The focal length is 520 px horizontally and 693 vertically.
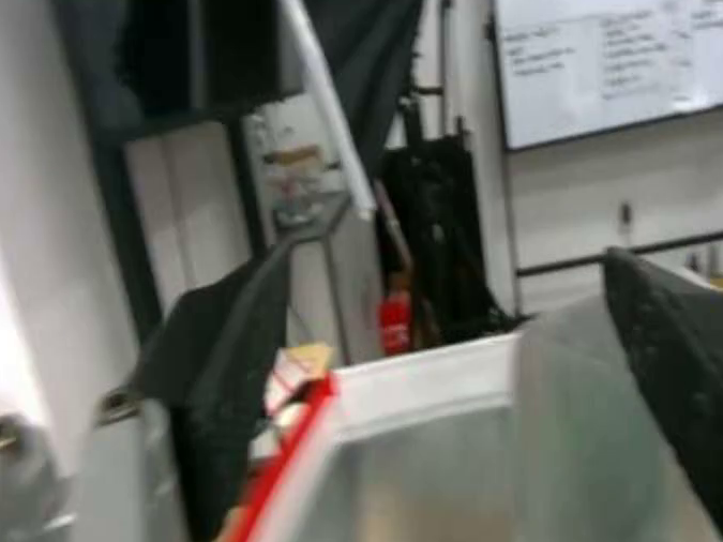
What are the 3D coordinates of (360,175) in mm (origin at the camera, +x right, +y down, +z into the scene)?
(1, -157, 1134)

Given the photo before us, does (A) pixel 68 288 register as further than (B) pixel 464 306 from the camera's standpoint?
No

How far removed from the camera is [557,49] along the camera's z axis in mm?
2118

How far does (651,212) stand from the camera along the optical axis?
2488mm

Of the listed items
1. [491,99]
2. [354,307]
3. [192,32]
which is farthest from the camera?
[491,99]

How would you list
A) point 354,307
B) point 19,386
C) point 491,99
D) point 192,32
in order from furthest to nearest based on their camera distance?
point 491,99, point 354,307, point 192,32, point 19,386

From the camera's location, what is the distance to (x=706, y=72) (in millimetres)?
2065

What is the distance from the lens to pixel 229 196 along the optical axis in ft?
4.16

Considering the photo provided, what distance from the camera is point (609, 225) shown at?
8.293 ft

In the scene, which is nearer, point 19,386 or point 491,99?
point 19,386

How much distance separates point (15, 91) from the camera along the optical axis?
0.75 m

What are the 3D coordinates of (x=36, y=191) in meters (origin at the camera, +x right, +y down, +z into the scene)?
(-0.456, -0.085, 0.769)

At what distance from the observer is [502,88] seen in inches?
85.79

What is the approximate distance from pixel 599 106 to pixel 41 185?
206.0cm

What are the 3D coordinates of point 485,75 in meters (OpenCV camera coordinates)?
(0.586, -0.686, 2.378)

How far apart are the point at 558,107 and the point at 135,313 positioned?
6.186ft

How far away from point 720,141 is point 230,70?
7.912ft

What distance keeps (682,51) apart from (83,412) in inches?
91.40

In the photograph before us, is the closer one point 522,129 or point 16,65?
point 16,65

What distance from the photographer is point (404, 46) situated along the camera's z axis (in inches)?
45.43

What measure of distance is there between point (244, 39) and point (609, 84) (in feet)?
5.52

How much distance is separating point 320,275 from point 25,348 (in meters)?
1.04

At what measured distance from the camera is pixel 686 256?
8.174 ft
